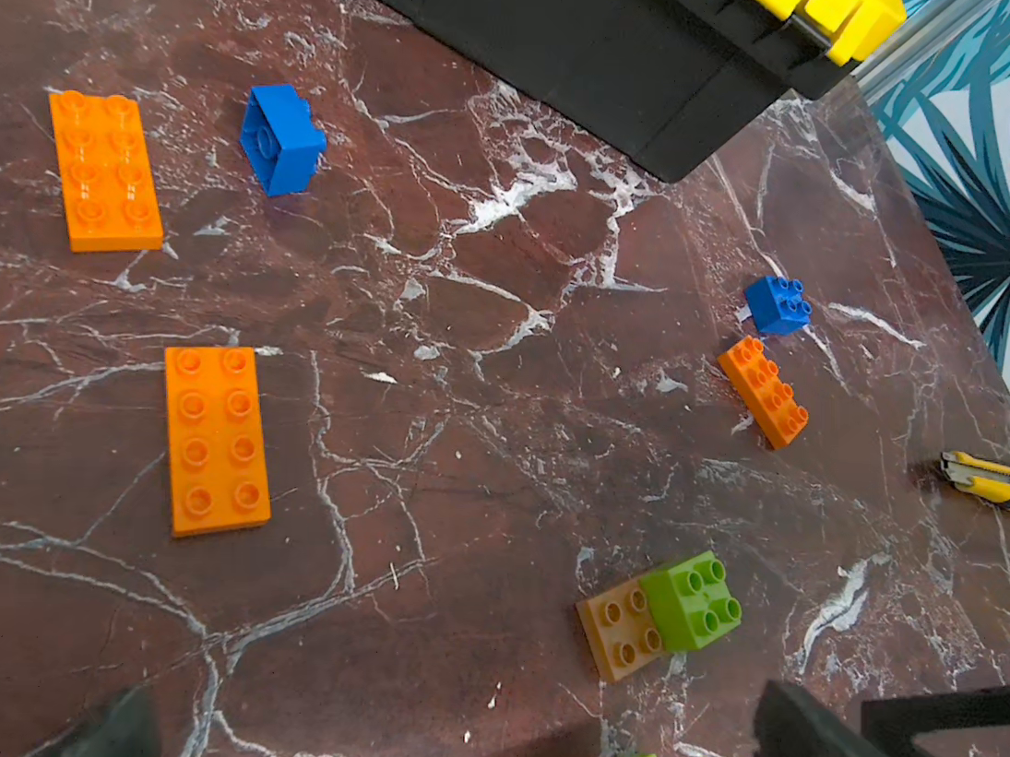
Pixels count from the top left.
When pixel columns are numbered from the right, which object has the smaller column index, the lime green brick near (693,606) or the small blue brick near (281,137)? the lime green brick
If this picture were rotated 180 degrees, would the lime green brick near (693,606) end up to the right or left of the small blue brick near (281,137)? left
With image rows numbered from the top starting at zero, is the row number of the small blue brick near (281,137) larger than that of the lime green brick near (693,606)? no
